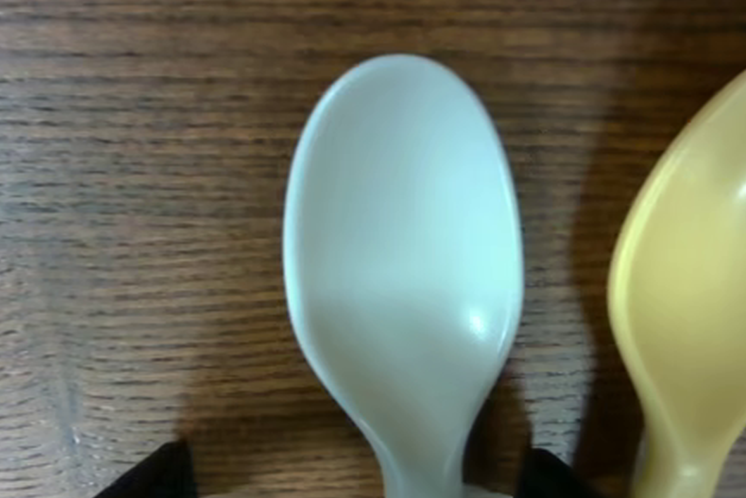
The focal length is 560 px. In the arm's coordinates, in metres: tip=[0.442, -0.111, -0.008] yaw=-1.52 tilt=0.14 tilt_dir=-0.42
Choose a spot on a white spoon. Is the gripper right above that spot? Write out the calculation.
White spoon: pixel (403, 261)
Where the gripper would land: (351, 460)
Error right in the picture ≈ 0.007 m
Error up in the picture ≈ 0.038 m
Picture right, in the arm's axes = (cos(yaw), sin(yaw)) = (cos(-1.52), sin(-1.52)) = (0.051, -0.999)
Picture up, in the arm's axes = (-sin(yaw), cos(yaw)) = (0.999, 0.051)
Move = error right · picture right + error up · picture up = 0.007 · (0.051, -0.999) + 0.038 · (0.999, 0.051) = (0.038, -0.005) m
New position = tip + move = (0.442, -0.111) + (0.038, -0.005) = (0.480, -0.116) m
Distance to move = √(0.038² + (-0.005)²) = 0.038 m
Lined up (within 0.02 m)? 0.038 ≥ 0.02, so no
